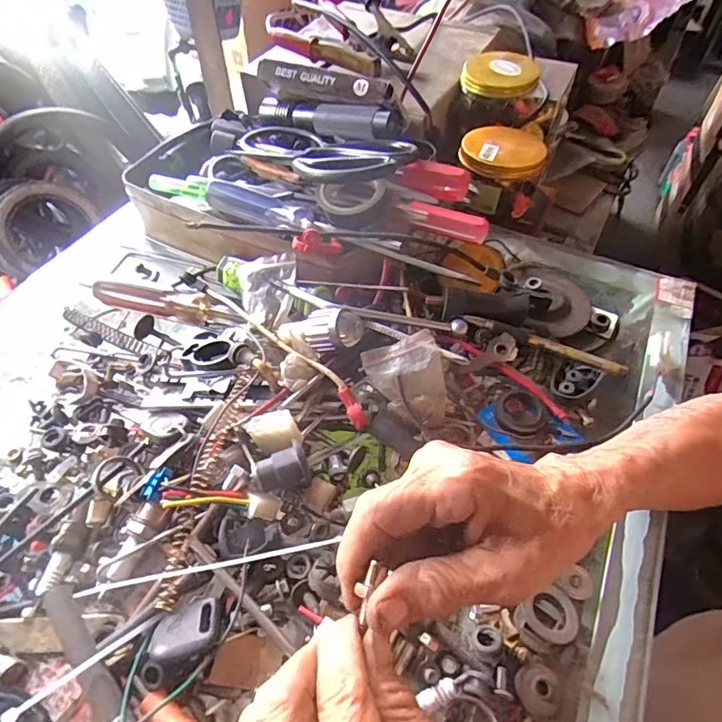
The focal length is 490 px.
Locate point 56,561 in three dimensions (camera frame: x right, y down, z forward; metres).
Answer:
(-0.176, 0.116, 0.286)

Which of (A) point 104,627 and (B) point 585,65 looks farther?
(B) point 585,65

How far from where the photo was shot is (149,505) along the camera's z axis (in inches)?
11.77

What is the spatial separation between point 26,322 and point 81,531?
0.715 feet

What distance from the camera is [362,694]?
0.17 metres

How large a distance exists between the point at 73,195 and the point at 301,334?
2055 mm

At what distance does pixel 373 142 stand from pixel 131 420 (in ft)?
1.03

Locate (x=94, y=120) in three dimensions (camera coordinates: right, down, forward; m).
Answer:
(-1.100, -0.993, 2.041)

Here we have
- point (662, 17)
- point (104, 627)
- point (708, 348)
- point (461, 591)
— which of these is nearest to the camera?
point (461, 591)

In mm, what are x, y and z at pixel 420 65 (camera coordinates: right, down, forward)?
(69, -342, 572)

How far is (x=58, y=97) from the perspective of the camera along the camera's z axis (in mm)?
1979

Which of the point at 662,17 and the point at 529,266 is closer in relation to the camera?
the point at 529,266

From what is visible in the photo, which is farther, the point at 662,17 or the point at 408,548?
the point at 662,17

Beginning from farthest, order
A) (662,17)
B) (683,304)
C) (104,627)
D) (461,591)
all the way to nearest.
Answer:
(662,17), (683,304), (104,627), (461,591)

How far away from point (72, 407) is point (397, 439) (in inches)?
9.38

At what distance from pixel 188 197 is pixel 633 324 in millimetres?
408

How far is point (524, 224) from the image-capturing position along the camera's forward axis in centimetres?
51.8

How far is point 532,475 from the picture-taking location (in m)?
0.23

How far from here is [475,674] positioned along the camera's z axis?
254 millimetres

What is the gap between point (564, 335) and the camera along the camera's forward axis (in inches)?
16.01

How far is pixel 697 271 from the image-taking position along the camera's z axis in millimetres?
1595

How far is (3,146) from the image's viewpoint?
197.5 cm

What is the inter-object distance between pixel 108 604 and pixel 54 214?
2.16 metres
